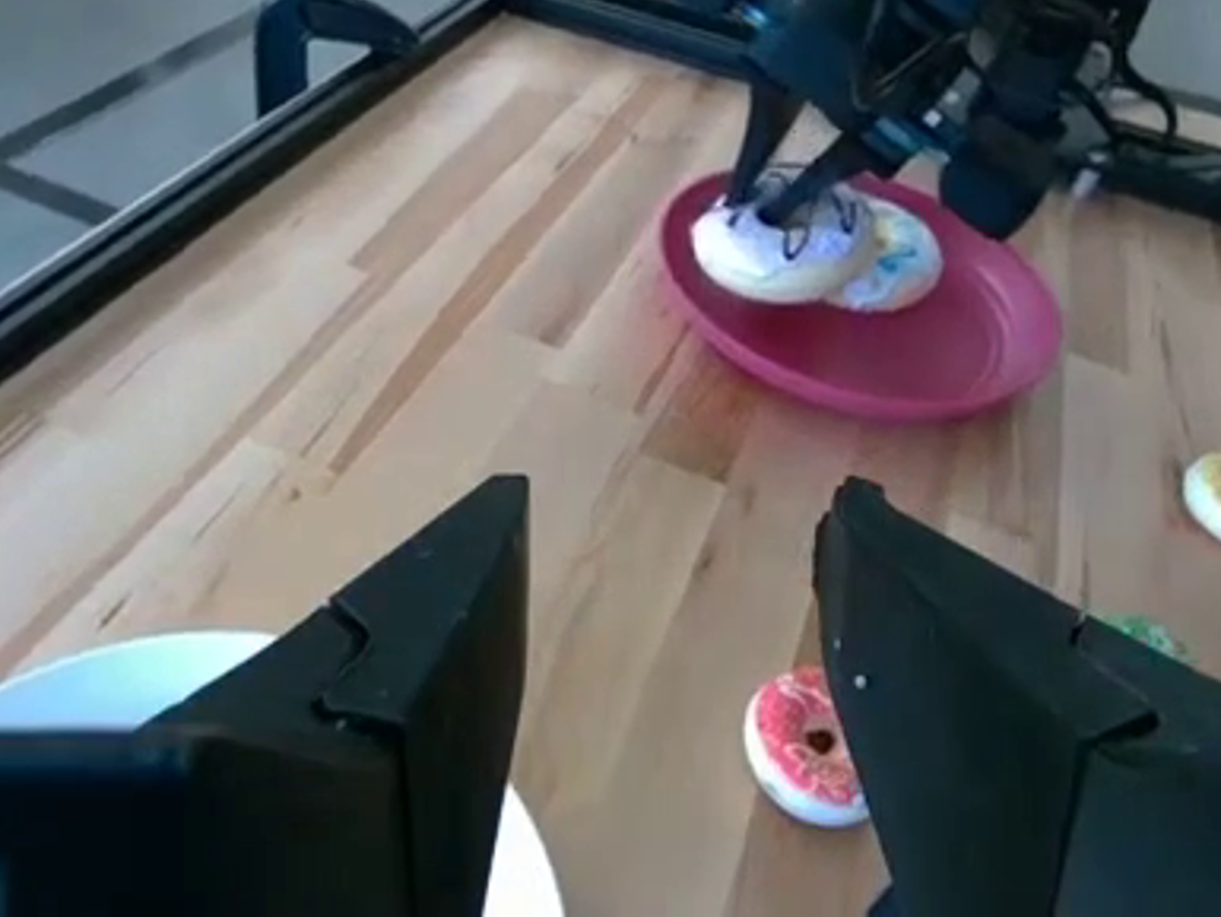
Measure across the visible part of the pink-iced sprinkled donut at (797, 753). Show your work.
Real size ≈ 4.5 cm
Edge pixels: (773, 680), (822, 827)
Apparent size = √((822 - 773)² + (827 - 680)²) = 155 px
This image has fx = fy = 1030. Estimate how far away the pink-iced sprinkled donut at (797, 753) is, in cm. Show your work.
Distance from the camera = focal length × real size / apparent size = 1030 × 4.5 / 155 = 29.9 cm
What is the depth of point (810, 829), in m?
0.314
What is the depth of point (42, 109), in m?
2.429
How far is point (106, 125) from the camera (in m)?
2.404
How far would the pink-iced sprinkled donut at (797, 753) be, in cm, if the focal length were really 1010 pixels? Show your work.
Distance from the camera = focal length × real size / apparent size = 1010 × 4.5 / 155 = 29.3 cm
